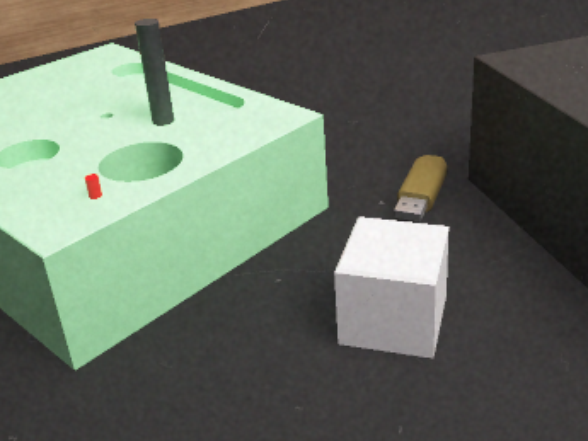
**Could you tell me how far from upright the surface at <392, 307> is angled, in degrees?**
Approximately 0°.

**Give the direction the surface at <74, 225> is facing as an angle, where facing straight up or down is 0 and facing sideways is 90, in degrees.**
Approximately 0°.

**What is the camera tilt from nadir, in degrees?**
Approximately 57°.

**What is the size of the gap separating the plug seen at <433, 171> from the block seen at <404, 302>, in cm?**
Approximately 4.5 centimetres.

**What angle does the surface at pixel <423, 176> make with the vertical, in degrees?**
Approximately 89°.

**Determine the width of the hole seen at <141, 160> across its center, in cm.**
Approximately 3.2 centimetres.

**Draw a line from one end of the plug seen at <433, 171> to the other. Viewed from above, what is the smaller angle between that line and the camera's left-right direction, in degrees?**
Approximately 67°.

